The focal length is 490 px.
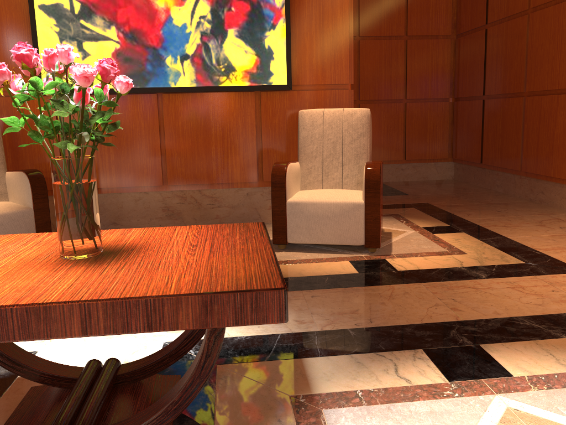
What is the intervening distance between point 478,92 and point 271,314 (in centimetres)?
549

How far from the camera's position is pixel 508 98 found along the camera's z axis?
523 centimetres

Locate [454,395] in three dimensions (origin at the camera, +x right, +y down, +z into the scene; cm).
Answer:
(56, 67, 161)

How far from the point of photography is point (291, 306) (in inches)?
94.5

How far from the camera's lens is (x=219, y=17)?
388cm

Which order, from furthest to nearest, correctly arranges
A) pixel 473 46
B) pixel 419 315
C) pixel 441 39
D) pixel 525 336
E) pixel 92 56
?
pixel 441 39, pixel 473 46, pixel 92 56, pixel 419 315, pixel 525 336

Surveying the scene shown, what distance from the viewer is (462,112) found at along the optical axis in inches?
247

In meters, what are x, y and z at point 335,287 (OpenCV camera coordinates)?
(0.28, 0.51, 2.64)

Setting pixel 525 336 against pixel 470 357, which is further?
pixel 525 336

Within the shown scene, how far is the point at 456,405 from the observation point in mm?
1556

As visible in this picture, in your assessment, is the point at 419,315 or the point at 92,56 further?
the point at 92,56

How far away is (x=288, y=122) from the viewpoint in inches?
162

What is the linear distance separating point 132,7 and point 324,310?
9.26ft

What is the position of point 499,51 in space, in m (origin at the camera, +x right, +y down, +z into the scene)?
(2.37, -1.55, 5.36)

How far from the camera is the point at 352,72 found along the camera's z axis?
164 inches

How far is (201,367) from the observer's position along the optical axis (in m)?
1.27

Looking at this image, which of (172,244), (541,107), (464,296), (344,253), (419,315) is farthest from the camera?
(541,107)

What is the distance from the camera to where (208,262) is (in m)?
1.33

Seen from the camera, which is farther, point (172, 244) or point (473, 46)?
point (473, 46)

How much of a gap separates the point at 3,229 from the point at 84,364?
170 cm

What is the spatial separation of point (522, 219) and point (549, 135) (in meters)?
0.99

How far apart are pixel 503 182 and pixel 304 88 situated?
277 centimetres

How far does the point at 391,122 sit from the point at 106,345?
5.16 m
